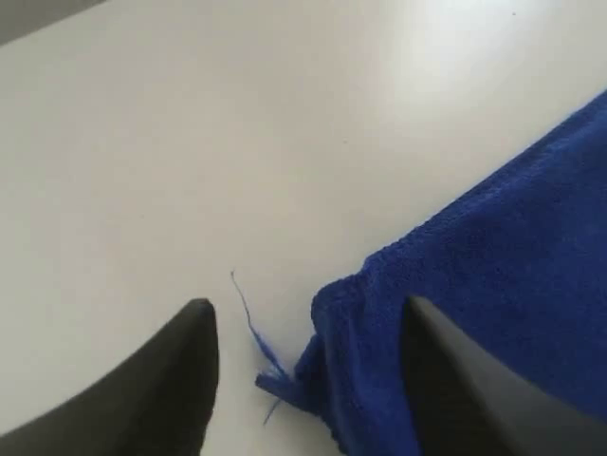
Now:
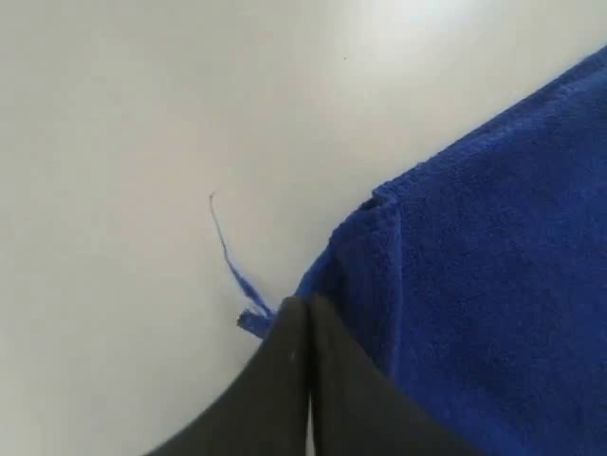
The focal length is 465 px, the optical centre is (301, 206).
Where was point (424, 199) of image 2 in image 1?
[421, 262]
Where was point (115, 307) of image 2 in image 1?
hidden
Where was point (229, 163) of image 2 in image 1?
[249, 240]
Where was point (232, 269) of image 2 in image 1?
[255, 334]
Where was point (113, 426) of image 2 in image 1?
out of view
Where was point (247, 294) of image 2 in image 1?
[266, 357]
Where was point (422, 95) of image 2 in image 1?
[421, 163]
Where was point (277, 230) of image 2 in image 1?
[292, 296]
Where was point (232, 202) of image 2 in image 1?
[253, 274]
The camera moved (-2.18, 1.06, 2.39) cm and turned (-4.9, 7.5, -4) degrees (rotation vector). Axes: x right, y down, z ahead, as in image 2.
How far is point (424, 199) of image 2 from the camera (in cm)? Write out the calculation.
In image 1: (421, 262)
Lens distortion: small
Corrected for the turn = (421, 262) rotated by (4.9, -7.5, 4) degrees = (355, 227)
Shift in x = 355 - 424 = -69 px
Pixels from centre = 355 - 301 = 54 px
Depth = (focal length · move right - pixels from centre · move ahead) / shift = (465 · (-2.18) - 54 · 2.39) / (-69) = (-1013.7 - 129.06) / (-69) = -1142.76 / (-69) = 16.6 cm
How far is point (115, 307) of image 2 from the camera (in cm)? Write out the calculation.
In image 1: hidden, so can't triangulate
Depth ≈ 14.9 cm
